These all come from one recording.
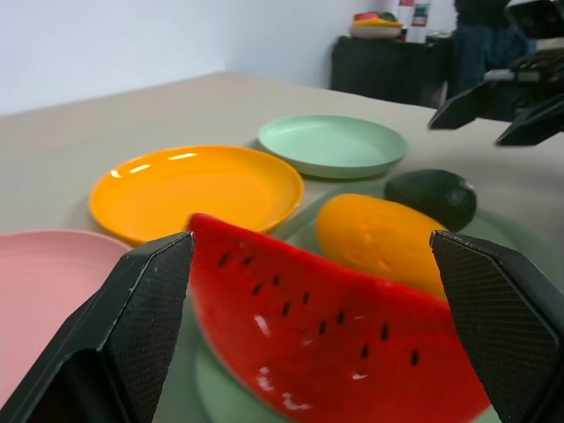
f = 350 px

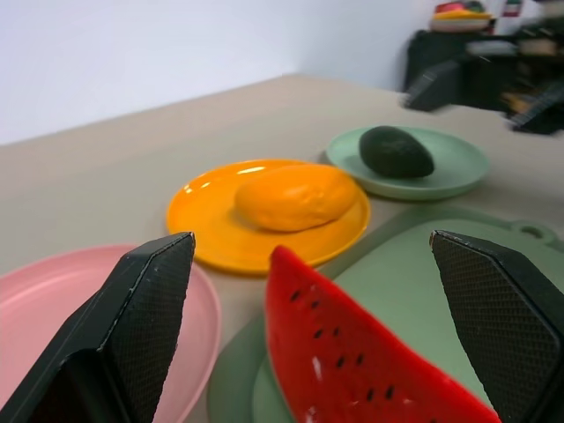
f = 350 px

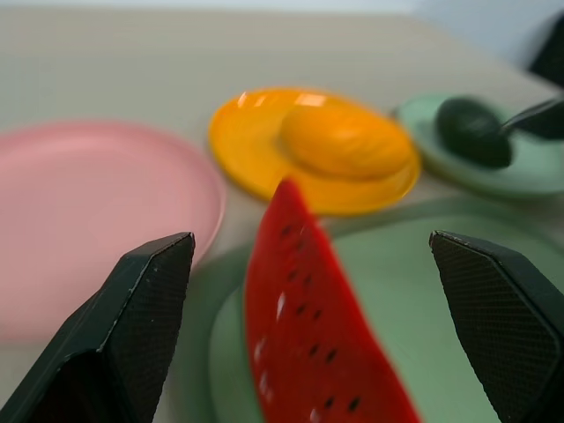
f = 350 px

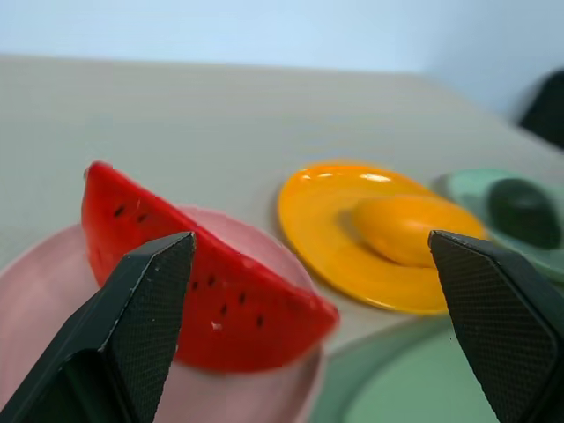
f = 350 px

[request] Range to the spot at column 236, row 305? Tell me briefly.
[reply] Approximately 0.164 m.
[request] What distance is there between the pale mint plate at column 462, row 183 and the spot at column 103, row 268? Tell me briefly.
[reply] 0.392 m or so.
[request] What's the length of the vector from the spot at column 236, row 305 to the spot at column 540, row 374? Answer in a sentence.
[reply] My estimate is 0.125 m.
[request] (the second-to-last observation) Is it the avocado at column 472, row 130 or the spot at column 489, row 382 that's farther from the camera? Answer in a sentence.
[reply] The avocado at column 472, row 130 is deeper.
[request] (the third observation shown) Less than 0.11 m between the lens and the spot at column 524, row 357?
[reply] Yes.
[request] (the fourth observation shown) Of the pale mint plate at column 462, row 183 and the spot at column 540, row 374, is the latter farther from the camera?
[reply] No.
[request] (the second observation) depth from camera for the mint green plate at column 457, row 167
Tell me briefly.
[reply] Somewhere near 0.423 m.
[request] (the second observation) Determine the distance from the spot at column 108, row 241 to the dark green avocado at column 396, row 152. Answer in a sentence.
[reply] The distance is about 0.310 m.
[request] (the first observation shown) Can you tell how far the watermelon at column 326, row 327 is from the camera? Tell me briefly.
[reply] Estimated at 0.148 m.
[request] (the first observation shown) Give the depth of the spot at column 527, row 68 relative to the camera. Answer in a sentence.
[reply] Its depth is about 0.271 m.
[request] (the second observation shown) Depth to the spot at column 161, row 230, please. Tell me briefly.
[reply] About 0.344 m from the camera.
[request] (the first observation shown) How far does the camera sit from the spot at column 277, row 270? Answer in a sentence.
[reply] That's 0.158 m.
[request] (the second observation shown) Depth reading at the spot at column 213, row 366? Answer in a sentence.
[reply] It's roughly 0.213 m from the lens.
